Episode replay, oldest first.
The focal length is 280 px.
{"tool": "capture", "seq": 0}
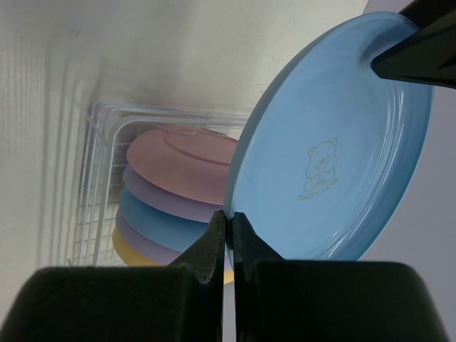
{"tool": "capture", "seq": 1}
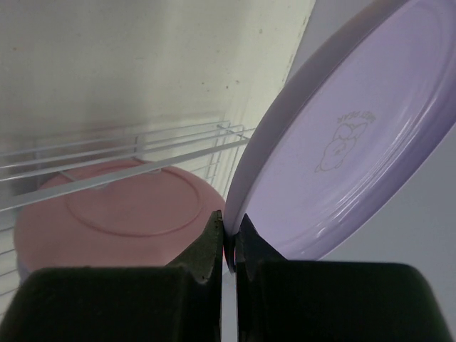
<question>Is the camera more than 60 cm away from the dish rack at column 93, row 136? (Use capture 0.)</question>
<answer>no</answer>
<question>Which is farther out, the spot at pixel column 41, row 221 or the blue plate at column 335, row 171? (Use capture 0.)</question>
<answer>My answer is the spot at pixel column 41, row 221.</answer>
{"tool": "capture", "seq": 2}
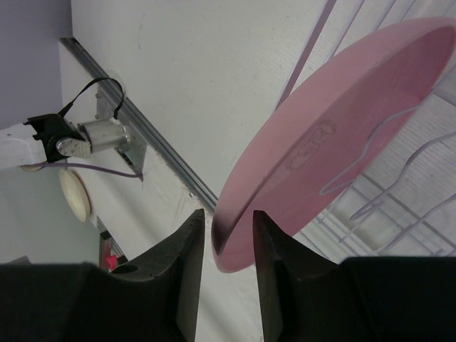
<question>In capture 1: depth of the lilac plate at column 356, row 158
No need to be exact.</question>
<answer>That's 20 cm.</answer>
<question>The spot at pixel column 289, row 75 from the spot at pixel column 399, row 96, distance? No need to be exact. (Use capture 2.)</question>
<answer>My estimate is 14 cm.</answer>
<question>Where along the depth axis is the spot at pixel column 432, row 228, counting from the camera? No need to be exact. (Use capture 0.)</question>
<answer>About 57 cm.</answer>
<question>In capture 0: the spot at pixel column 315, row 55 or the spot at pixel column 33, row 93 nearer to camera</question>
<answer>Should be the spot at pixel column 315, row 55.</answer>
